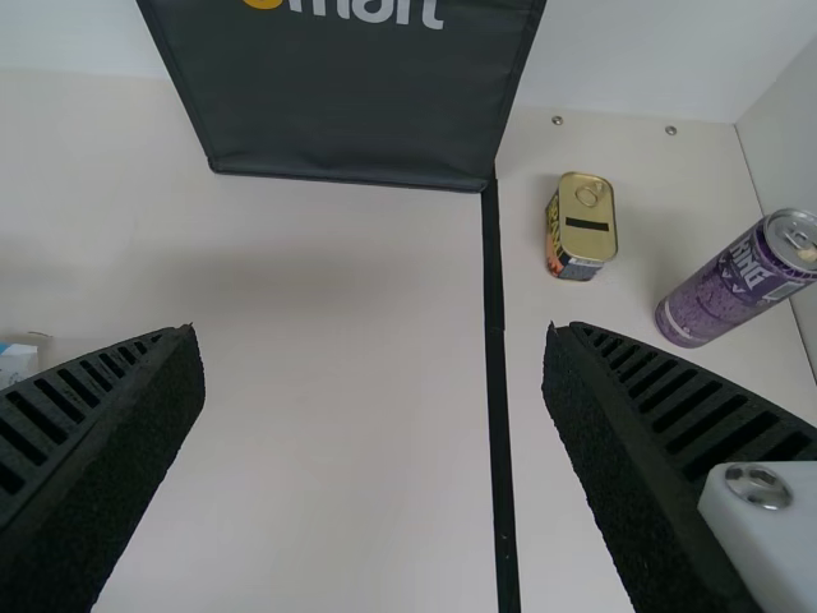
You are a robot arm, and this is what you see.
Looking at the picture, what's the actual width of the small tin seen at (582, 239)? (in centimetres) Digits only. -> 6.3
